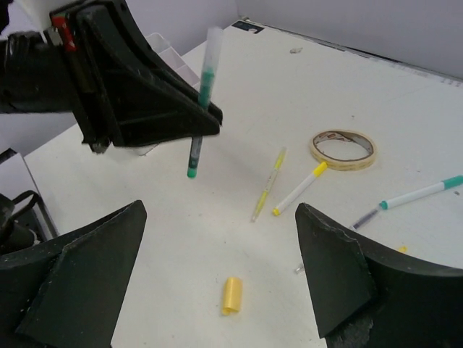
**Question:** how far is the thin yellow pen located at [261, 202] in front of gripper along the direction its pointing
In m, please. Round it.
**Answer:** About 0.17 m.

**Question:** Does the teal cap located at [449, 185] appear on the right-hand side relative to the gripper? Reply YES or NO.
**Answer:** YES.

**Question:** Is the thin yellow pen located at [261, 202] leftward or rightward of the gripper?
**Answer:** Right.

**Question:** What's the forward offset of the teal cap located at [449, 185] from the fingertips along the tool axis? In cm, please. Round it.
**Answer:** About 16 cm.

